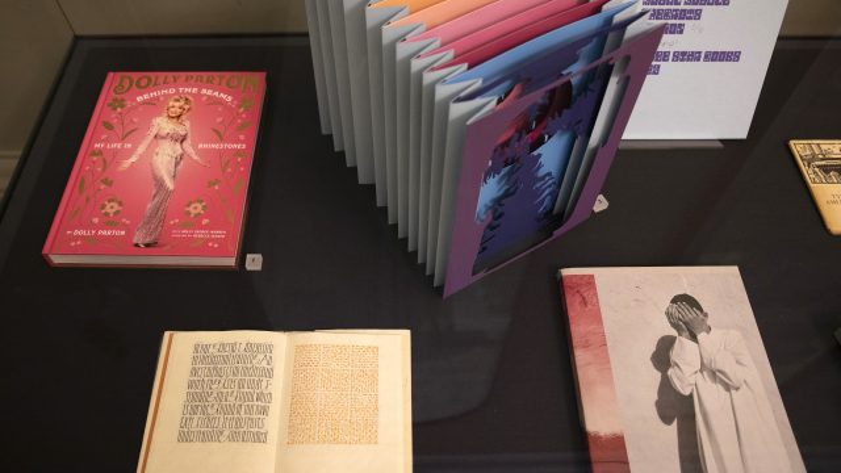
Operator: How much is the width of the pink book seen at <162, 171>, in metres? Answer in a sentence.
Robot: The pink book seen at <162, 171> is roughly 0.26 metres across.
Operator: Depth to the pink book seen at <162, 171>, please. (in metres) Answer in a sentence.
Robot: Measured from the camera, the pink book seen at <162, 171> is 1.22 metres away.
